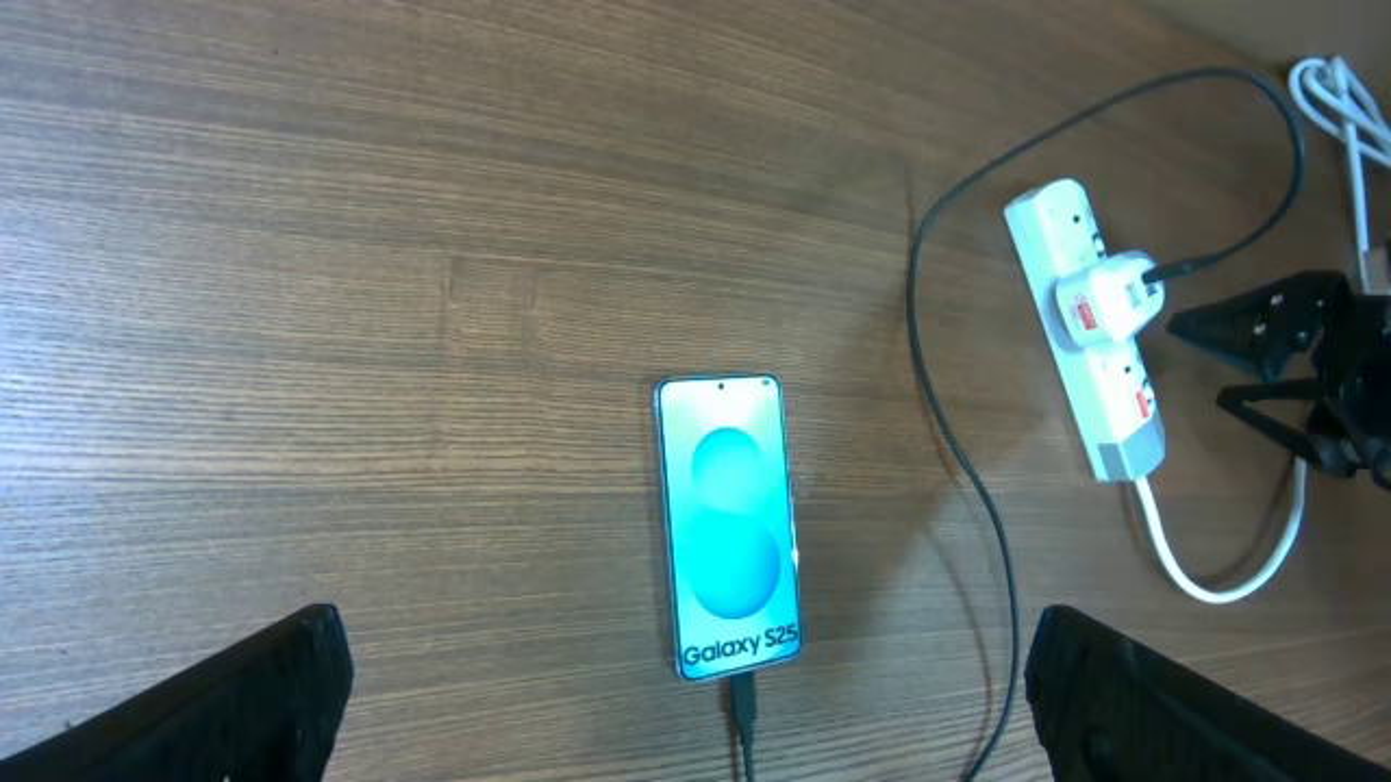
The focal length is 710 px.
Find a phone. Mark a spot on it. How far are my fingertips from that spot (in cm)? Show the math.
Where the fingertips would meet: pixel (692, 640), depth ≈ 9.5 cm
Phone: pixel (722, 431), depth ≈ 35.4 cm
Forward = object depth - fingertip depth = 35.4 - 9.5 = 25.9 cm
Right of the fingertips ≈ 1.2 cm
Down from the fingertips ≈ -1.4 cm
Distance = √(forward² + right² + down²) = √(25.9² + 1.2² + (-1.4)²) = 26.0 cm
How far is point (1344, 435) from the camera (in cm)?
40.8
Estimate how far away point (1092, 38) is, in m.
0.532
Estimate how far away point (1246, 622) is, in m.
0.558
